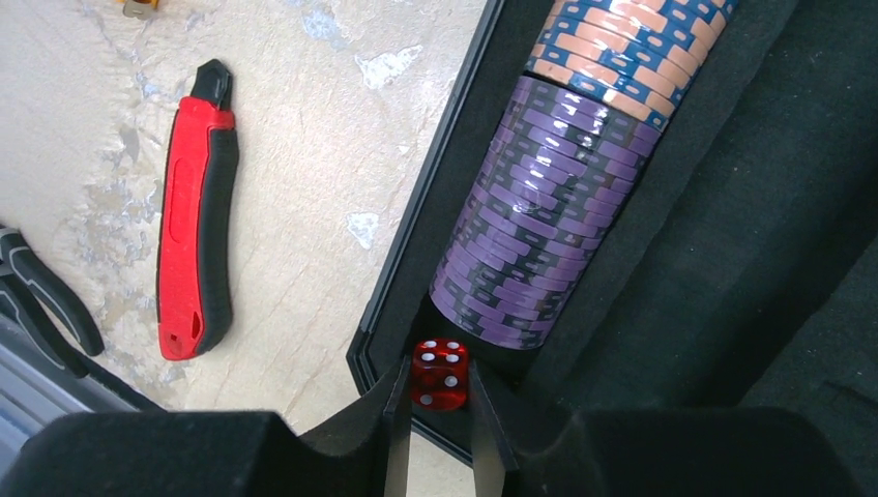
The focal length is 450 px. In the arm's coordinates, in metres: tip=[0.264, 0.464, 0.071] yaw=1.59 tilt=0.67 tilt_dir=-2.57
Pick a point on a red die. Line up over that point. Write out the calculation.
Red die: at (440, 359)
Spot straight below the gripper: (439, 364)
Error right in the picture ≈ 0.003 m
Error up in the picture ≈ 0.004 m
Picture right, in the arm's axes = (cos(yaw), sin(yaw)) = (cos(1.59), sin(1.59)) = (-0.019, 1.000)
Picture up, in the arm's axes = (-sin(yaw), cos(yaw)) = (-1.000, -0.019)
Move = error right × picture right + error up × picture up = 0.003 × (-0.019, 1.000) + 0.004 × (-1.000, -0.019) = (-0.004, 0.003) m
Goal = tip + move = (0.264, 0.464) + (-0.004, 0.003) = (0.260, 0.467) m
Distance to move = √((-0.004)² + 0.003²) = 0.005 m
Lined up before moving (within 0.02 m)? 0.005 < 0.02, so yes
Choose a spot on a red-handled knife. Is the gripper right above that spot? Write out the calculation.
Red-handled knife: at (193, 295)
Spot straight below the gripper: (439, 364)
Error right in the picture ≈ -0.153 m
Error up in the picture ≈ -0.002 m
Picture right, in the arm's axes = (cos(yaw), sin(yaw)) = (cos(1.59), sin(1.59)) = (-0.019, 1.000)
Picture up, in the arm's axes = (-sin(yaw), cos(yaw)) = (-1.000, -0.019)
Move = error right × picture right + error up × picture up = -0.153 × (-0.019, 1.000) + (-0.002) × (-1.000, -0.019) = (0.005, -0.153) m
Goal = tip + move = (0.264, 0.464) + (0.005, -0.153) = (0.269, 0.311) m
Distance to move = √(0.005² + (-0.153)²) = 0.153 m
Lined up (within 0.02 m)? 0.153 ≥ 0.02, so no
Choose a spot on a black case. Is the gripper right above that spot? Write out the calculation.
Black case: at (721, 315)
Spot straight below the gripper: (439, 364)
Error right in the picture ≈ 0.083 m
Error up in the picture ≈ 0.018 m
Picture right, in the arm's axes = (cos(yaw), sin(yaw)) = (cos(1.59), sin(1.59)) = (-0.019, 1.000)
Picture up, in the arm's axes = (-sin(yaw), cos(yaw)) = (-1.000, -0.019)
Move = error right × picture right + error up × picture up = 0.083 × (-0.019, 1.000) + 0.018 × (-1.000, -0.019) = (-0.020, 0.083) m
Goal = tip + move = (0.264, 0.464) + (-0.020, 0.083) = (0.244, 0.547) m
Distance to move = √((-0.020)² + 0.083²) = 0.085 m
Lined up (within 0.02 m)? 0.085 ≥ 0.02, so no
